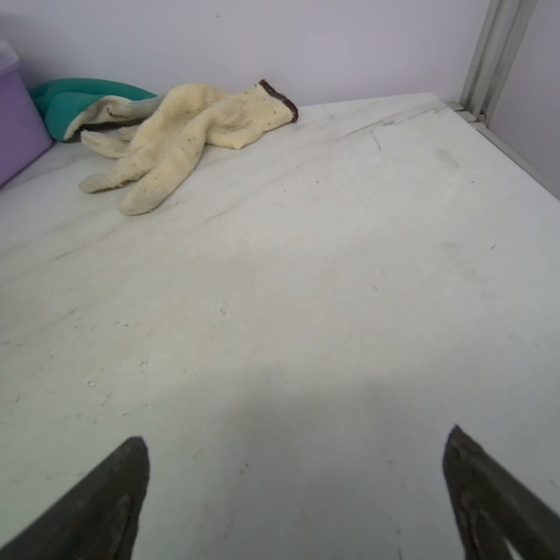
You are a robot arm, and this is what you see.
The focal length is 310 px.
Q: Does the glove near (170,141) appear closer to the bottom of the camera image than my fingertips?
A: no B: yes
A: A: no
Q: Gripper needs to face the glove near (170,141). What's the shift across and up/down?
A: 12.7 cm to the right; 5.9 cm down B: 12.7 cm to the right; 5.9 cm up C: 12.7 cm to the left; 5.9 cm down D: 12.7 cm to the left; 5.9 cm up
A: D: 12.7 cm to the left; 5.9 cm up
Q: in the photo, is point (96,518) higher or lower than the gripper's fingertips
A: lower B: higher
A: A: lower
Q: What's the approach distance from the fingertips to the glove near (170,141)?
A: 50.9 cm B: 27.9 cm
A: B: 27.9 cm
